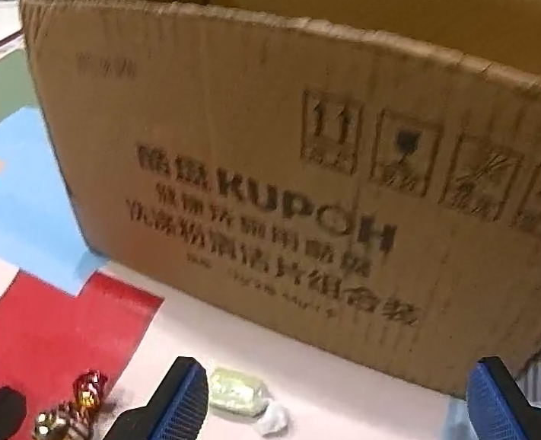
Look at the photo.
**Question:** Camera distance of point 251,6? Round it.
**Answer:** 11 in

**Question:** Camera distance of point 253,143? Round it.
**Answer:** 6 in

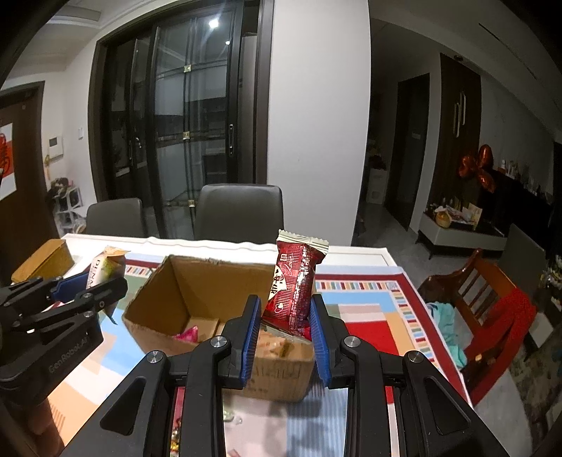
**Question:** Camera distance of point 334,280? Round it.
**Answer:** 21 in

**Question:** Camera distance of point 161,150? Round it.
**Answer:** 52 in

